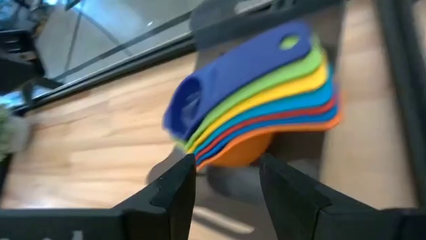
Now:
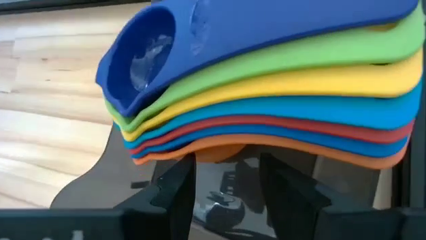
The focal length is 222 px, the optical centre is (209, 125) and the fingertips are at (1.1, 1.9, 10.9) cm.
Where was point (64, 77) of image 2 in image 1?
[144, 117]
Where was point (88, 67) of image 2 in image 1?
[158, 106]
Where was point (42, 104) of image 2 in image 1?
[131, 138]
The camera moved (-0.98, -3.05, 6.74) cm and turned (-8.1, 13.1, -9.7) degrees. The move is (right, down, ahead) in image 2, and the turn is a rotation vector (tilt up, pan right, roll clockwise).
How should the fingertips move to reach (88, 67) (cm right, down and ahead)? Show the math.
Same point in image 1: (158, 106)
Lens distortion: small, but the parallax is too slight for a reliable depth
Depth ≈ 24.2 cm
Right of the camera = (x - centre x) × depth / focal length = (88 - 209) × 24.2 / 222 = -13.2 cm
Down from the camera = (y - centre y) × depth / focal length = (67 - 125) × 24.2 / 222 = -6.3 cm
Offset = (right, down, depth) - fingertips = (-13.2, -6.3, 24.2) - (1.1, 1.9, 10.9) = (-14.3, -8.2, 13.3) cm
Would closing now pinch that exact spot? no
